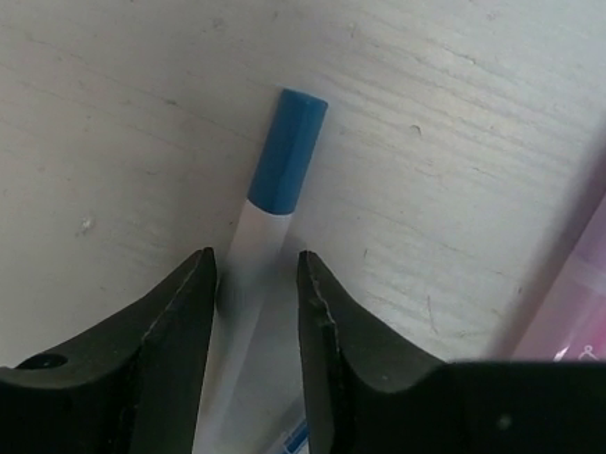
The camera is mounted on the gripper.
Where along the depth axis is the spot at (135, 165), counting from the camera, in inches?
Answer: Approx. 5.6 in.
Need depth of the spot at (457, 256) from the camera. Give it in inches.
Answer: Approx. 6.0 in.
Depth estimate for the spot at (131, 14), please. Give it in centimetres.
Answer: Approx. 13.1 cm.
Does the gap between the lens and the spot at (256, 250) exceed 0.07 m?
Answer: Yes.
